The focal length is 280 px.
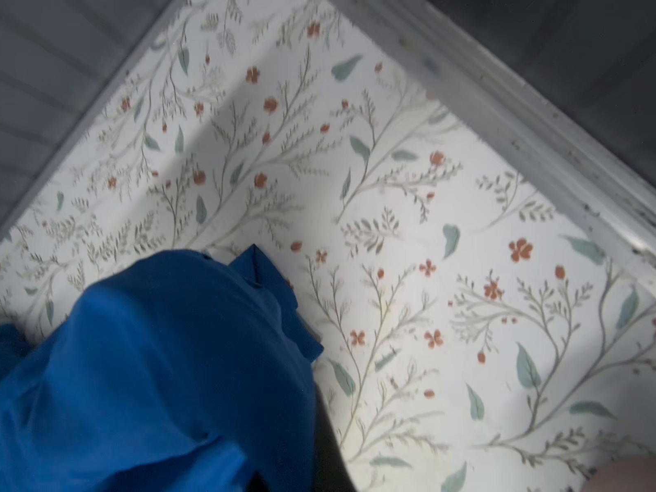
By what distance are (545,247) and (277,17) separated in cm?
32.2

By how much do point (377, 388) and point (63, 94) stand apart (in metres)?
0.471

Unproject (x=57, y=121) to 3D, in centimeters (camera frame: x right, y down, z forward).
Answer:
(-35.0, -14.9, 32.6)

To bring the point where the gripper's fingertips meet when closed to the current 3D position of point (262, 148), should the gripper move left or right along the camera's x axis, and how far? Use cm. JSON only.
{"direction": "left", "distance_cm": 6.2}

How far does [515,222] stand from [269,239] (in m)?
0.212

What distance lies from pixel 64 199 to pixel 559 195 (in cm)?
53.7

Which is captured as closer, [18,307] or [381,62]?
[381,62]

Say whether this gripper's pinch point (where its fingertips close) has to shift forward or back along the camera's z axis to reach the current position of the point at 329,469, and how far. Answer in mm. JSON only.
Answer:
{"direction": "back", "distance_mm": 33}

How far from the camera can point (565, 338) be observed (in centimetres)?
22.0

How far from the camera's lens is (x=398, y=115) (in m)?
0.255

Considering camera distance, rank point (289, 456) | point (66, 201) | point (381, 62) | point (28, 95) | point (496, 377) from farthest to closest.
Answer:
point (66, 201) → point (28, 95) → point (381, 62) → point (496, 377) → point (289, 456)

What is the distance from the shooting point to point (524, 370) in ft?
0.736

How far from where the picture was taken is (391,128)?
0.255 m

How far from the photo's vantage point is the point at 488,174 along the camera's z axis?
237 mm

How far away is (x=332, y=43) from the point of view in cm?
27.2

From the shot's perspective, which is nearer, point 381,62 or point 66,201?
point 381,62

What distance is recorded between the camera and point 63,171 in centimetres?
33.8

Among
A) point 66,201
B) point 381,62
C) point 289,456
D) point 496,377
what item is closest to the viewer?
point 289,456

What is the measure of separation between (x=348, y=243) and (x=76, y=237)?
0.346 m

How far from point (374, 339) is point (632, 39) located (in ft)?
0.844

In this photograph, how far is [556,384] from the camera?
0.220m

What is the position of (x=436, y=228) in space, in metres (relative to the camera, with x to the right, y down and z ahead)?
(0.091, -0.014, 0.243)

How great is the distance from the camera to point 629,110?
21.9 cm

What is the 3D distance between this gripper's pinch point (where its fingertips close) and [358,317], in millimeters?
160

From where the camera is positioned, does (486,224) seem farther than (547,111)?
No

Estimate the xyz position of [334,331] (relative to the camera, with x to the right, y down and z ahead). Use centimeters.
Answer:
(0.5, 7.2, 25.5)

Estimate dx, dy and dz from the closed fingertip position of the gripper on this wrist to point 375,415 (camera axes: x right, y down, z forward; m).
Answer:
(0.047, 0.087, 0.148)
